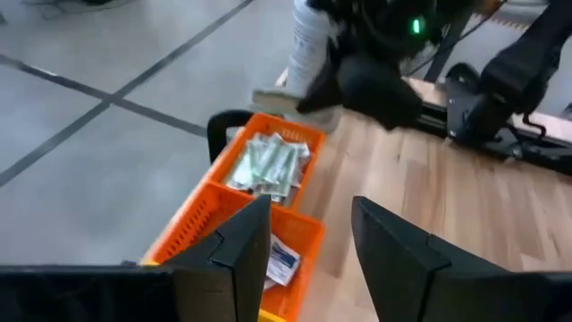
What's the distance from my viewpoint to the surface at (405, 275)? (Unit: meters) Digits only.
0.068

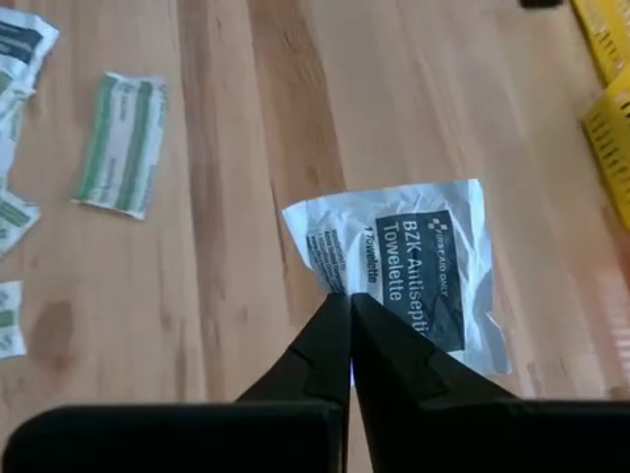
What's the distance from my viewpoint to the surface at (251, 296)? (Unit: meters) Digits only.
0.218

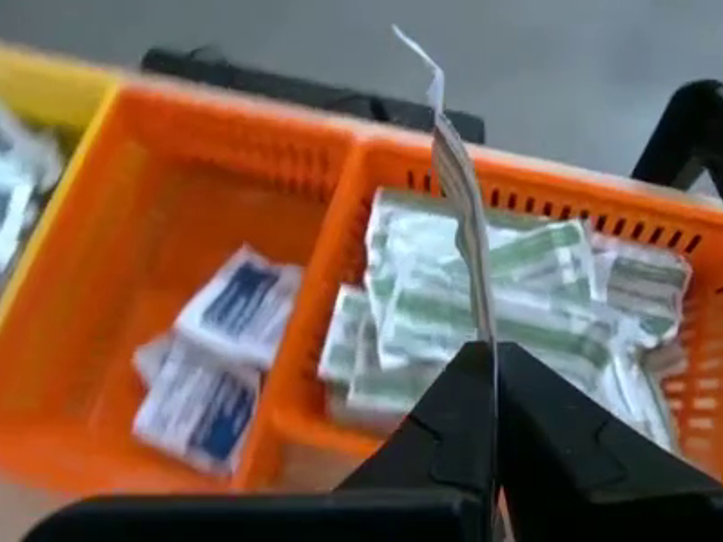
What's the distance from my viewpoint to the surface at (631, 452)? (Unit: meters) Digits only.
0.062

